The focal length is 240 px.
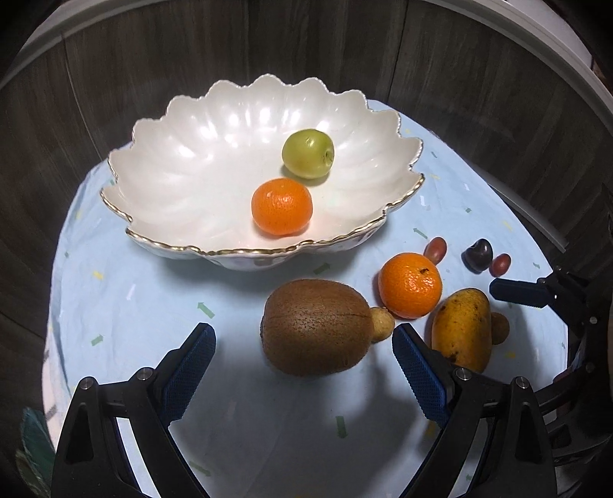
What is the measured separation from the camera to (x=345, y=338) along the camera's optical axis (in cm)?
10.6

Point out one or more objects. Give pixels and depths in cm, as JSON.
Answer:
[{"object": "tangerine", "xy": [282, 207], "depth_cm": 15.4}, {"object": "worktop", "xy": [134, 291], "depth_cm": 15.1}, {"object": "bowl", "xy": [184, 184], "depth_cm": 20.8}, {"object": "kiwi", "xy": [318, 328], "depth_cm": 10.4}]

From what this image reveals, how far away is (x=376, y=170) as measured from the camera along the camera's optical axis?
0.676ft

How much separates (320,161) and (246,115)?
146 millimetres

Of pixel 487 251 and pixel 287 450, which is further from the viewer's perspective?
pixel 487 251

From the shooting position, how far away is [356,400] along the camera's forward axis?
124 millimetres

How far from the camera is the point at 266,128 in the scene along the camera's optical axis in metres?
0.262

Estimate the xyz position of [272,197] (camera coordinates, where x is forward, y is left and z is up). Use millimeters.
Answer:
(153, 21, 43)

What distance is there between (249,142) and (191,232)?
0.150m

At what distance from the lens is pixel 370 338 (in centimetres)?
12.0

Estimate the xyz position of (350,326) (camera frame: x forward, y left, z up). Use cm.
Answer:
(10.9, -2.3, -3.2)

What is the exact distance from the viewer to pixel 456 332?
0.388 feet

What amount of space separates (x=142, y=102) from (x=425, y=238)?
20.75 inches

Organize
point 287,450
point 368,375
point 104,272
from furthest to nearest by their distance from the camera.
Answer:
point 104,272 > point 368,375 > point 287,450

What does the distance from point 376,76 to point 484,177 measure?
0.316 metres

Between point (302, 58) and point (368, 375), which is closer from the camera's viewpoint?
point (368, 375)

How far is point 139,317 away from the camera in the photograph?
14.1 centimetres

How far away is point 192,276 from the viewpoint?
6.45 inches
